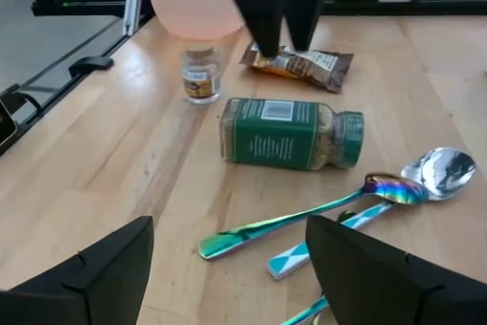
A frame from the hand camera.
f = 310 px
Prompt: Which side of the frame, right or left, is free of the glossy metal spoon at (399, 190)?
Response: left

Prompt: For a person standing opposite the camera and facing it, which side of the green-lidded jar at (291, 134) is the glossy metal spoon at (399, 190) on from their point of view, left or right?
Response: left

